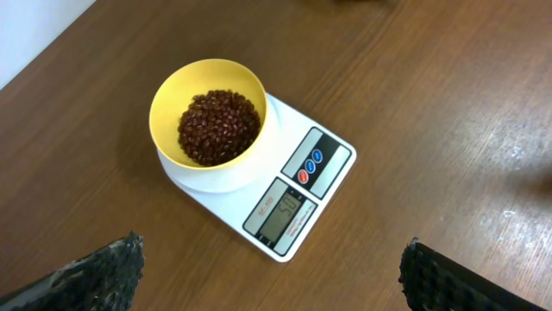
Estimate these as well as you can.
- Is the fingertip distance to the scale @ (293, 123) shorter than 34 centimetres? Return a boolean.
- true
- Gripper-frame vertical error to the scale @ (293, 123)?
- 3.9 centimetres down
